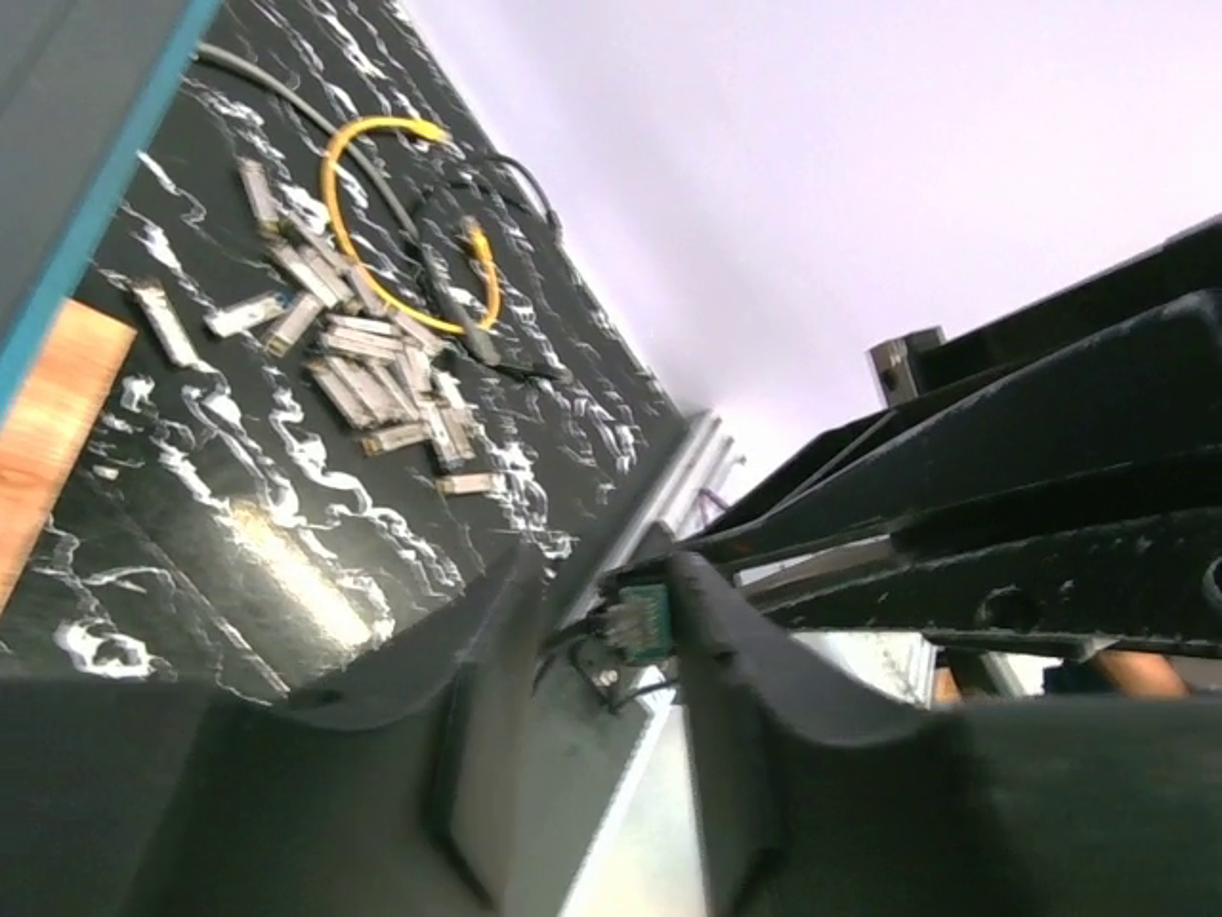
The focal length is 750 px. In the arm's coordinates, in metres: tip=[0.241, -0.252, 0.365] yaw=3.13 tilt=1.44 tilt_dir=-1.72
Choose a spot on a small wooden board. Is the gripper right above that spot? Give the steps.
Small wooden board: at (58, 405)
Where the gripper would land: (93, 744)
Offset right in the picture: about -0.070 m
Offset up in the picture: about 0.160 m
Picture right, in the arm's axes = (cos(yaw), sin(yaw)) = (cos(3.13), sin(3.13)) = (-1.000, 0.012)
Picture up, in the arm's axes = (-sin(yaw), cos(yaw)) = (-0.012, -1.000)
Move = offset right * picture right + offset up * picture up = -0.070 * (-1.000, 0.012) + 0.160 * (-0.012, -1.000) = (0.068, -0.161) m
Goal = tip + move = (0.241, -0.252) + (0.068, -0.161) = (0.309, -0.413) m
Distance to move = sqrt(0.068^2 + (-0.161)^2) = 0.175 m
Lined up (within 0.02 m)? 0.175 >= 0.02, so no
